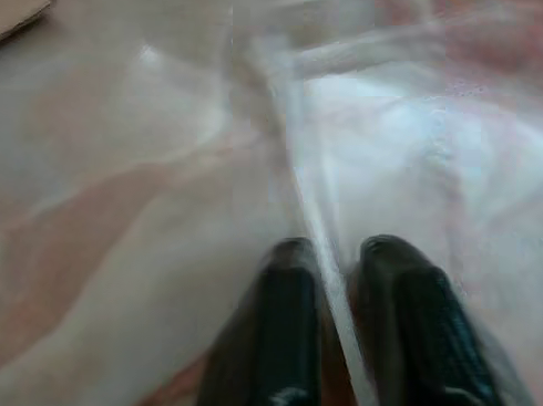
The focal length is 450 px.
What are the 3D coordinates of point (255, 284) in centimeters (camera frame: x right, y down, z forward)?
(-0.3, 1.4, 7.5)

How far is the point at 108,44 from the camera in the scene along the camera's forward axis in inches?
5.40

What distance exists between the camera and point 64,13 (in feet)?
0.469

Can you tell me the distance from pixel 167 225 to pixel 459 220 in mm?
73

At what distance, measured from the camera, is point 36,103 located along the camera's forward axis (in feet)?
0.409

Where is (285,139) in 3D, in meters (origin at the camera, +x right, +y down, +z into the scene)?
(0.004, -0.017, 0.122)

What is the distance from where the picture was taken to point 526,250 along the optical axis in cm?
10.8

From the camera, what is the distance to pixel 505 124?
0.407ft

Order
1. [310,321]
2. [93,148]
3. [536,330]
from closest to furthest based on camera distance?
[310,321]
[536,330]
[93,148]

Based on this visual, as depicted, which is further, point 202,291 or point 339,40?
point 339,40

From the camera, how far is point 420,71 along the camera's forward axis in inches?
5.16

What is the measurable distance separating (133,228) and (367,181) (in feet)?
0.195

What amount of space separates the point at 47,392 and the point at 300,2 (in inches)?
4.91

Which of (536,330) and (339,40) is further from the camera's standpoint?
(339,40)

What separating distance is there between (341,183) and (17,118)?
0.280ft

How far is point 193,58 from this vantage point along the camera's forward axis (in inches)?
5.28

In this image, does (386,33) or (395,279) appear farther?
(386,33)

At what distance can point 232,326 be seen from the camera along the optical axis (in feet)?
0.234

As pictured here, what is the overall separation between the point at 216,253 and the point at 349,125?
50 millimetres

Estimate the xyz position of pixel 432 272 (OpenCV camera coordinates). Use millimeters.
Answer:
(27, 11, 72)

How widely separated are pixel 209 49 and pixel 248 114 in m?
0.025

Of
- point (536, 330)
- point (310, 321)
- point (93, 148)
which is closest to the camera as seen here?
point (310, 321)

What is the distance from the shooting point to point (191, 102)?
0.415 feet
